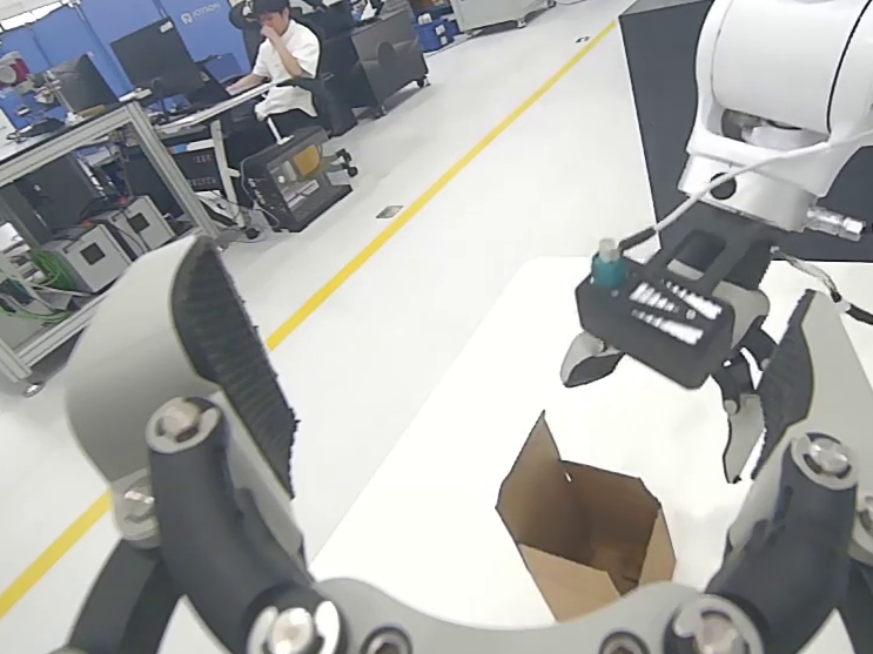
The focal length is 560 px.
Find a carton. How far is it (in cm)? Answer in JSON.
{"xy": [592, 538], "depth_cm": 48.9}
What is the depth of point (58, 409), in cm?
230.5
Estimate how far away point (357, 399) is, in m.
1.80
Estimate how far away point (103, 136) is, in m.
2.77
